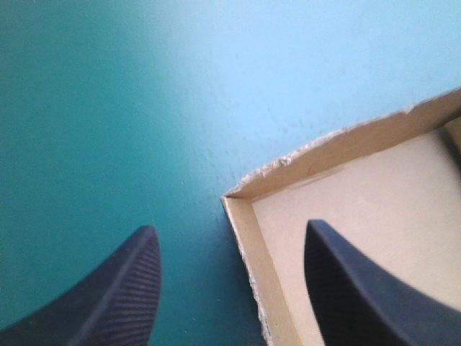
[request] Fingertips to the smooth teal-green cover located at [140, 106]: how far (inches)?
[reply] 11.7 inches
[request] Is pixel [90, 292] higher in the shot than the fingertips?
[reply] No
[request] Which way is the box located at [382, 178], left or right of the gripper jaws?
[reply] Right
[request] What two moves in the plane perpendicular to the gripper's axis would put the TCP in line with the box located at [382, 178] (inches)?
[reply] Right by 5.8 inches; down by 2.8 inches
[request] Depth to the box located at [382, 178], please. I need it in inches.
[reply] 13.5 inches
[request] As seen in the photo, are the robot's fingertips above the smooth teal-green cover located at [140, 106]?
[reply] No
